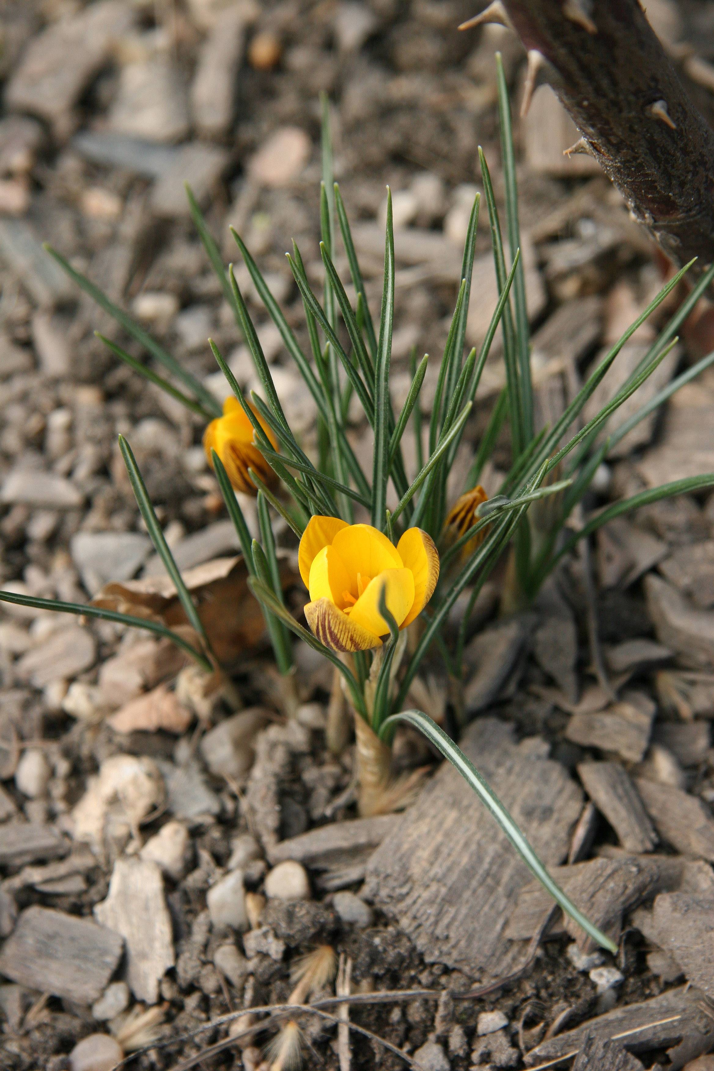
The width of the gray stone at [139, 923] is 0.02 meters.
To fit around the open yellow crocus bloom at [363, 579], the fingers should spread 0.03 meters.
The real-world length of the gray stone at [139, 923] comes to approximately 0.05 meters.
In the real scene, the thorn at [531, 78] and the gray stone at [139, 923] are separated by 0.26 meters, point to point.
